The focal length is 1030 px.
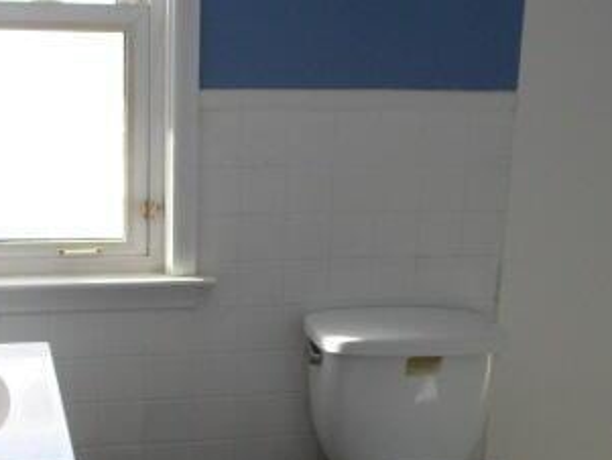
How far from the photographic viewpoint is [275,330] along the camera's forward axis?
2.41m

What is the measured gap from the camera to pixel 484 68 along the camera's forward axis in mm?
2434

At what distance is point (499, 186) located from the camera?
2.49 meters

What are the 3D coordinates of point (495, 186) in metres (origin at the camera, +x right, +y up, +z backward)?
(0.44, 0.10, -2.49)

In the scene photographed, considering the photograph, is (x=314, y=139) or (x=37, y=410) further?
(x=314, y=139)

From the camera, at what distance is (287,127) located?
2334 millimetres

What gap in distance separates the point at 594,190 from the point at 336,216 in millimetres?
647

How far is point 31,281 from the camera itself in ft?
7.29

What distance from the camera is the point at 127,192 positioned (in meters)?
2.35

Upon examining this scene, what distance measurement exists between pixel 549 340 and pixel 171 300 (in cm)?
96

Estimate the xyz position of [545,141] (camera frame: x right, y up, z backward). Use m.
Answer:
(0.56, 0.20, -2.50)

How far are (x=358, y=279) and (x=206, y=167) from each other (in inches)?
17.7

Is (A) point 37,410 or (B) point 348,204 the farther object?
(B) point 348,204

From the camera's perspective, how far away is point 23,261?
7.52ft

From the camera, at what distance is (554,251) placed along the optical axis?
8.40 feet

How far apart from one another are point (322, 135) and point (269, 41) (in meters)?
0.24

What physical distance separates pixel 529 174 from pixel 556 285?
0.29m

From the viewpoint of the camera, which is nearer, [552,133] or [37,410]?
[37,410]

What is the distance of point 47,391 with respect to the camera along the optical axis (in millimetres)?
1749

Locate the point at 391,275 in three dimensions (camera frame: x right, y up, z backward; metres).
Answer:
(0.20, -0.11, -2.46)

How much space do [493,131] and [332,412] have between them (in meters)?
0.75
